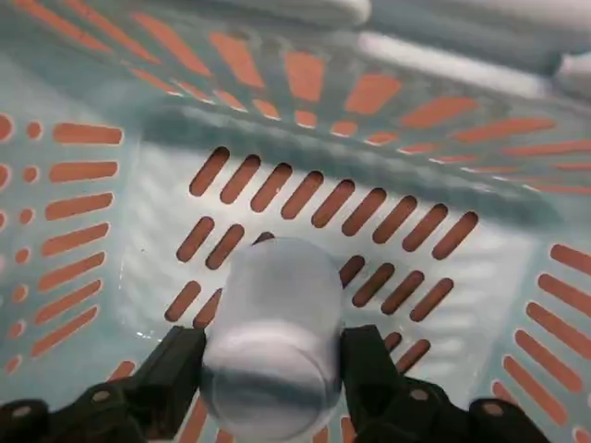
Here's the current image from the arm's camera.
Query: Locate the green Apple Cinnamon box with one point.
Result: not visible
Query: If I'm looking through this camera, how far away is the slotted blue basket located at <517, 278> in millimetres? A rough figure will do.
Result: 205
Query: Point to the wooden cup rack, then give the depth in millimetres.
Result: no wooden cup rack in view
